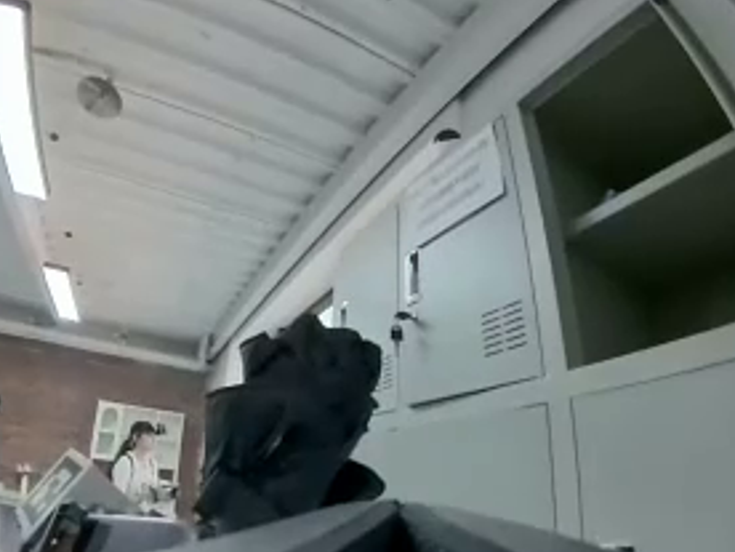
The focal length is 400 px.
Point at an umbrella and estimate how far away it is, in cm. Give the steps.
Location: (283, 404)
Endpoints: (206, 425), (368, 425)
Size in pixels = 368 - 206 = 162 px
True size ≈ 9.8 cm
Distance = focal length · true size / size in pixels = 400 · 9.8 / 162 = 24.2 cm
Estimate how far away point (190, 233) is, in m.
2.570
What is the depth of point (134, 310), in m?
3.622
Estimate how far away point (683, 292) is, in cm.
63.5
